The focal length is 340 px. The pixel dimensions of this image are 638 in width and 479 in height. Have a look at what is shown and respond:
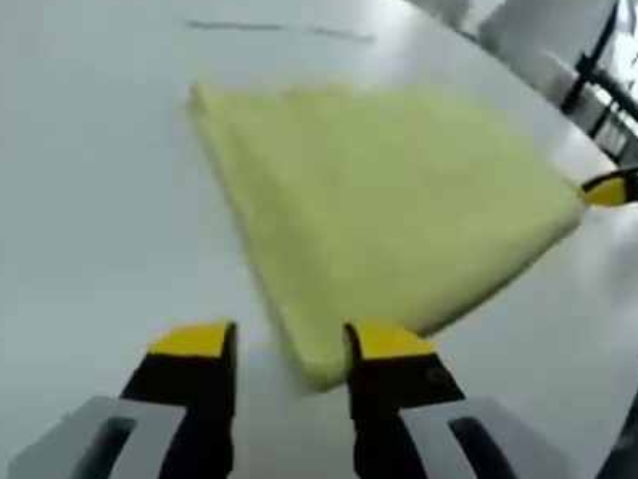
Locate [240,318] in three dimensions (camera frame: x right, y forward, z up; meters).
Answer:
(-0.034, 0.148, -0.036)

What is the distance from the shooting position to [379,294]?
6.86 inches

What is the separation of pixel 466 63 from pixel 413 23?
0.201 meters

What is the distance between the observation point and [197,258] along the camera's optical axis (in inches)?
6.29

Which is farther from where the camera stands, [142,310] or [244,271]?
[244,271]

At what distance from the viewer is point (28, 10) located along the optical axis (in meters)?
0.280

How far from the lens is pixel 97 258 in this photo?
14.0 cm

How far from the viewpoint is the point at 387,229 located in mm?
203

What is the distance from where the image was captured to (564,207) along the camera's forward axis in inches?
11.52

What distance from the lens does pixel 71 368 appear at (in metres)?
0.107

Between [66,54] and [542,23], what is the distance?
5049 millimetres

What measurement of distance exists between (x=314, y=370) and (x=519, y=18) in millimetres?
5148

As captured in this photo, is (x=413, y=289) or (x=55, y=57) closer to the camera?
(x=413, y=289)

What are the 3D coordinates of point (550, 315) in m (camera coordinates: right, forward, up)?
(0.165, 0.201, -0.061)

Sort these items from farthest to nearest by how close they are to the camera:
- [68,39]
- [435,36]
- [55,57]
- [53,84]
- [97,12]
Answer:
[435,36] > [97,12] > [68,39] > [55,57] > [53,84]

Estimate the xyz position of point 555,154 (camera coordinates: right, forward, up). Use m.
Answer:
(0.342, 0.396, 0.104)

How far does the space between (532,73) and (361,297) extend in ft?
16.170

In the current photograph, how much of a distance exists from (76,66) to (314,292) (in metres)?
0.288

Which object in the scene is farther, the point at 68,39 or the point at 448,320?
the point at 68,39

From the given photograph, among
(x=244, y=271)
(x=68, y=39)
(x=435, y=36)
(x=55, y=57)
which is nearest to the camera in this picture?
(x=244, y=271)

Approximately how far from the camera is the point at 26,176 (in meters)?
0.148

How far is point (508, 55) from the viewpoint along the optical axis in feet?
12.131

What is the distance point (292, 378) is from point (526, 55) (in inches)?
197.89
